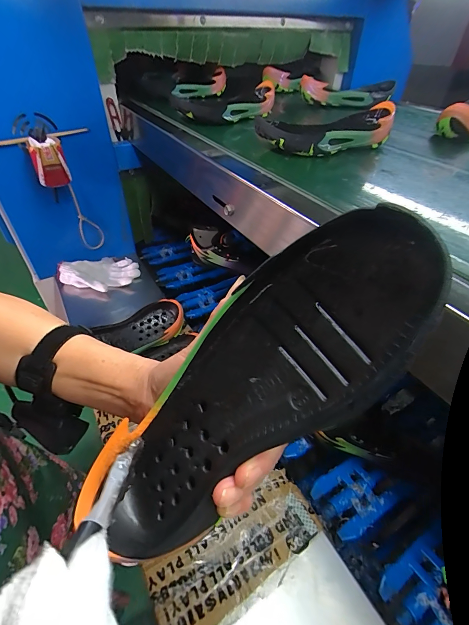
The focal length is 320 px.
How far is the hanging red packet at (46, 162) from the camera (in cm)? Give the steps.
Endpoints: (47, 137), (63, 187)
Real size ~ 11.4 cm
Size in pixels = sqrt((63 - 47)**2 + (187 - 137)**2) = 52 px
Distance = focal length * real size / size in pixels = 320 * 11.4 / 52 = 70.2 cm
